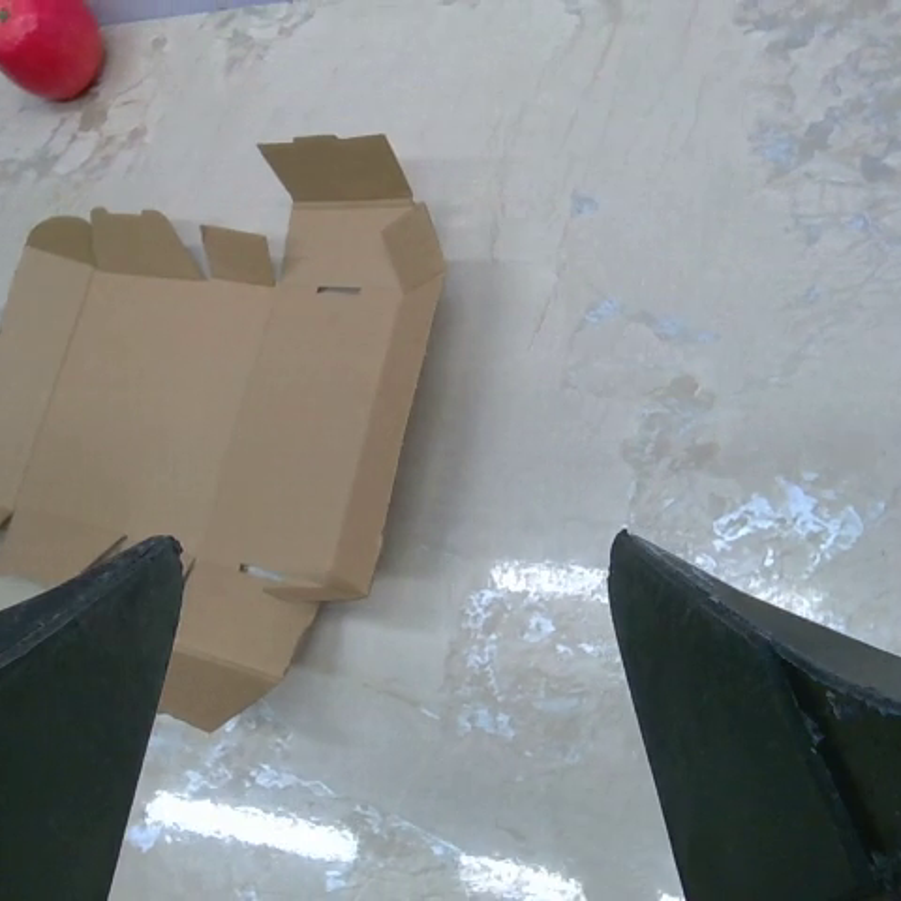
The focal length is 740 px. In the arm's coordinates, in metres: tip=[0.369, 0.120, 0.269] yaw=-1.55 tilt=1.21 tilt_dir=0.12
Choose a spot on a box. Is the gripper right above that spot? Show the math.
Box: at (222, 412)
Going straight down, the gripper lands at: (519, 643)
Gap right in the image ≈ -0.174 m
Gap up in the image ≈ 0.143 m
Image right, in the arm's axes = (cos(yaw), sin(yaw)) = (cos(-1.55), sin(-1.55)) = (0.021, -1.000)
Image up, in the arm's axes = (-sin(yaw), cos(yaw)) = (1.000, 0.021)
Move = gap right · image right + gap up · image up = -0.174 · (0.021, -1.000) + 0.143 · (1.000, 0.021) = (0.139, 0.177) m
Target = tip + move = (0.369, 0.120) + (0.139, 0.177) = (0.508, 0.297) m
Length of the move = √(0.139² + 0.177²) = 0.225 m
Lined up (within 0.02 m)? 0.225 ≥ 0.02, so no
